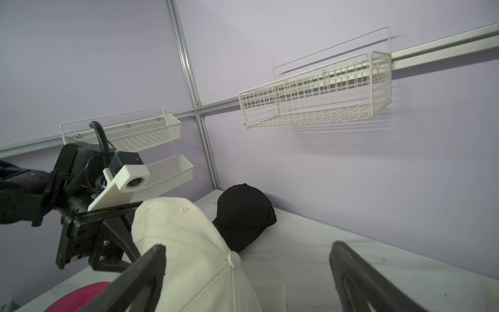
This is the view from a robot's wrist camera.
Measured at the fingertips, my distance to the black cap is 44cm.
